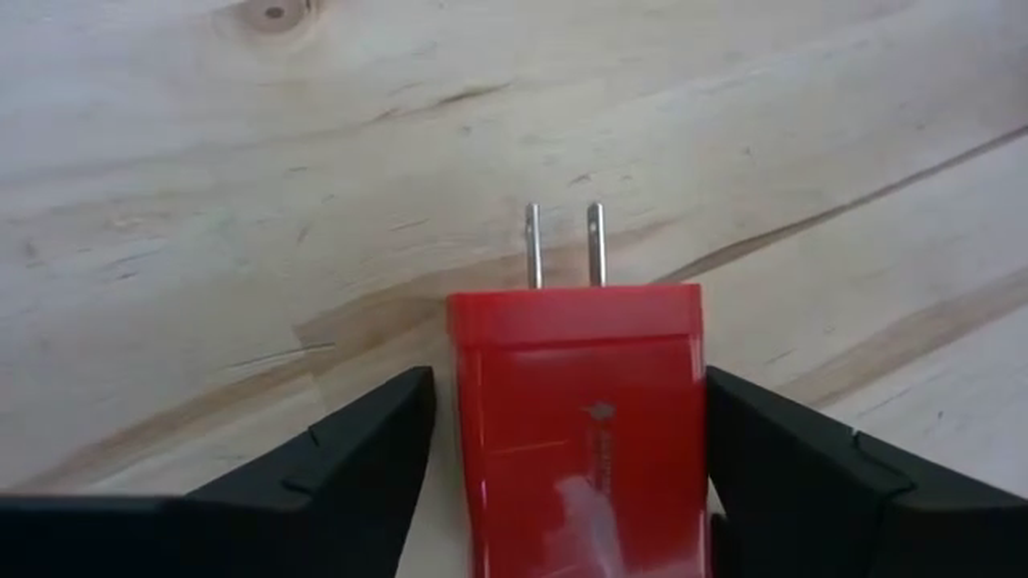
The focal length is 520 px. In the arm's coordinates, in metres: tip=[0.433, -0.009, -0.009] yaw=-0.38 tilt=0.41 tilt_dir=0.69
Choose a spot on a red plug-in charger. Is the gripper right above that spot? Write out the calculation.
Red plug-in charger: pixel (580, 355)
Going straight down, the gripper lands at: (566, 384)
Gap right in the image ≈ -0.003 m
Gap up in the image ≈ 0.008 m
Image right, in the arm's axes = (cos(yaw), sin(yaw)) = (cos(-0.38), sin(-0.38)) = (0.929, -0.371)
Image up, in the arm's axes = (-sin(yaw), cos(yaw)) = (0.371, 0.929)
Move = gap right × image right + gap up × image up = -0.003 × (0.929, -0.371) + 0.008 × (0.371, 0.929) = (0.000, 0.009) m
Goal = tip + move = (0.433, -0.009) + (0.000, 0.009) = (0.433, 0.000) m
Length of the move = √(0.000² + 0.009²) = 0.009 m
Lined up (within 0.02 m)? 0.009 < 0.02, so yes
